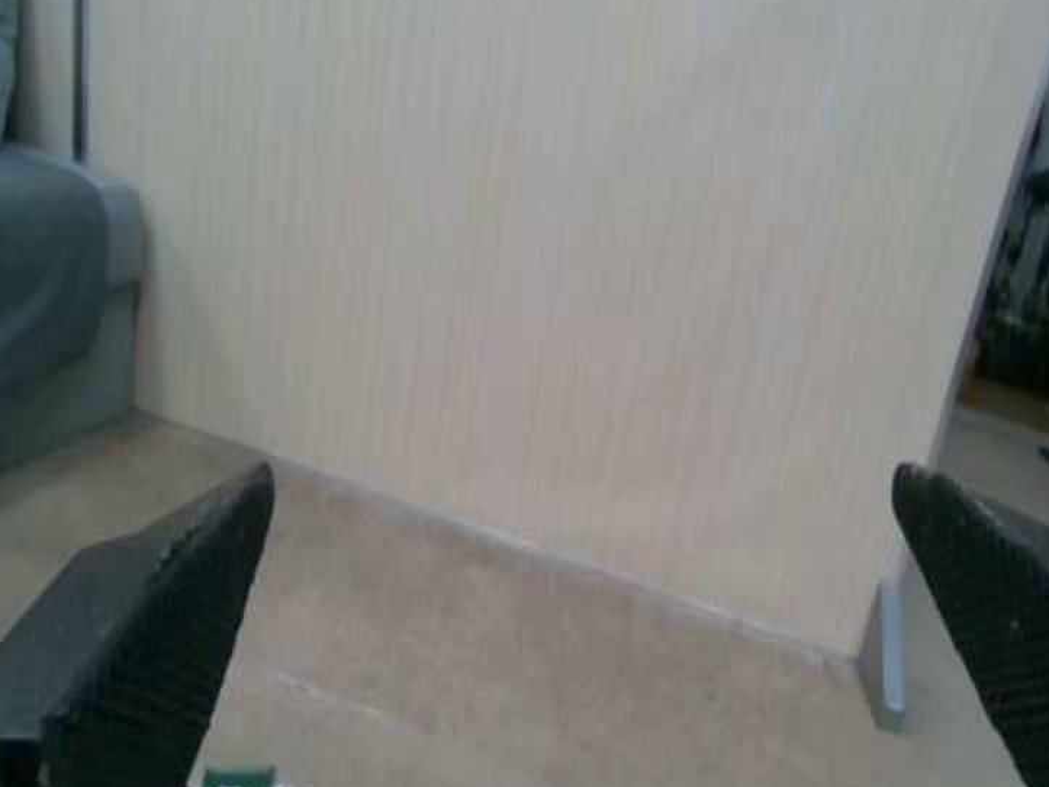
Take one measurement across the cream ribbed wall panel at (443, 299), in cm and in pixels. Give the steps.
Real span ≈ 125.9 cm
Edge pixels: (151, 299), (974, 299)
Apparent span = 974 − 151 = 823 px
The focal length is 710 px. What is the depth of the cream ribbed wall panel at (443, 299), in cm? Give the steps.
Depth = focal length × real span / apparent span = 710 × 125.9 / 823 = 108.6 cm
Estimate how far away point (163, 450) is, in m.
1.147
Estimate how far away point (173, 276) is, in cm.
117.1
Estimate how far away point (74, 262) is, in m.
0.985
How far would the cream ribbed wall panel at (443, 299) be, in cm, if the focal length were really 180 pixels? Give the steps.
Depth = focal length × real span / apparent span = 180 × 125.9 / 823 = 27.5 cm
